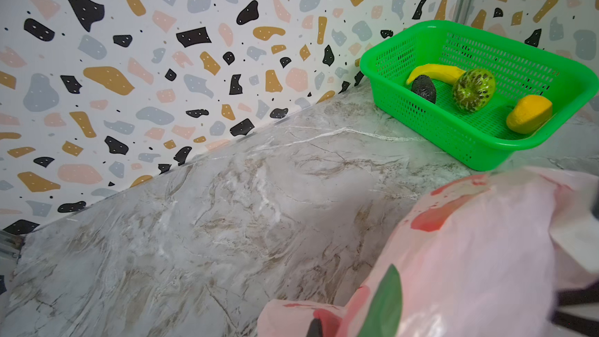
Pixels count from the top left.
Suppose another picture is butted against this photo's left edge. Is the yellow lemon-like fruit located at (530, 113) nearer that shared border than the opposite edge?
No
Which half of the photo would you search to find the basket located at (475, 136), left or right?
Right
